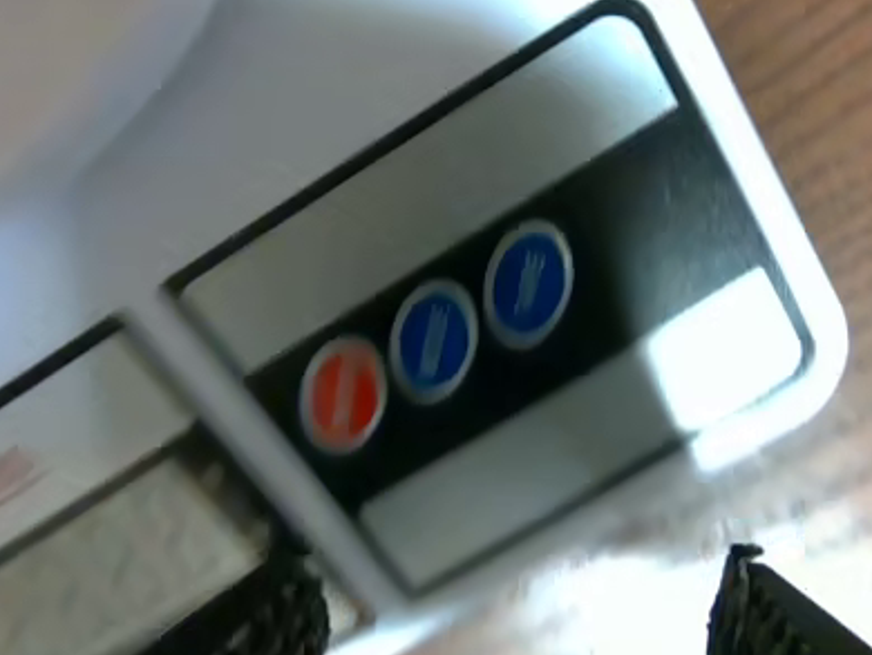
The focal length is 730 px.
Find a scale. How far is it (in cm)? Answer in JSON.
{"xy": [515, 327], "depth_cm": 9.4}
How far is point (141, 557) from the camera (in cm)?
9.9
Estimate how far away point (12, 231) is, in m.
0.09
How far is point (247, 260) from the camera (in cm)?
9.0
